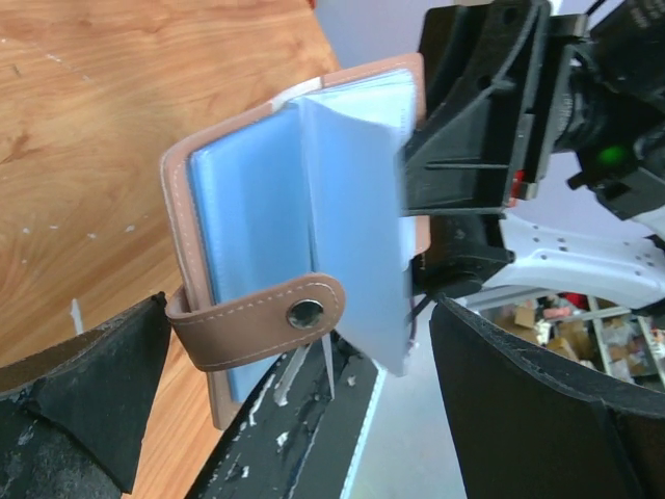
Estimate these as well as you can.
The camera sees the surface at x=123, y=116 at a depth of 11.3 inches.
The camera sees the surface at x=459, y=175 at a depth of 9.0 inches.
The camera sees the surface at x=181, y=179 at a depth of 4.7 inches.
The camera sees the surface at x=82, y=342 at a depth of 3.8 inches.
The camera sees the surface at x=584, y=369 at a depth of 3.7 inches.
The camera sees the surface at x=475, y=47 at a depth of 9.3 inches.
